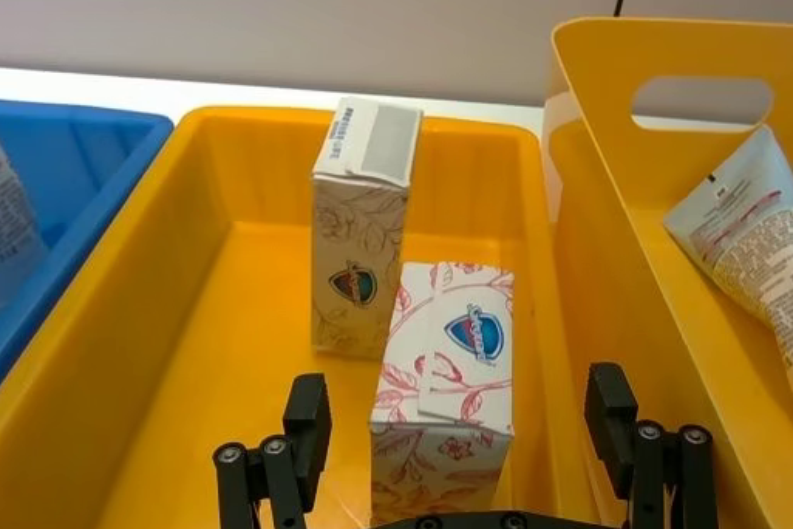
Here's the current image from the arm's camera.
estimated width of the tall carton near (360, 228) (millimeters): 33
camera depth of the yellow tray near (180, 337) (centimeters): 29
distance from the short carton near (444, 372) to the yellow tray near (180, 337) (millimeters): 185
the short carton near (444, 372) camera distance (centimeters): 15
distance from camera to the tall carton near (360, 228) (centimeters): 22
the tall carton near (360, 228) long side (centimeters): 11
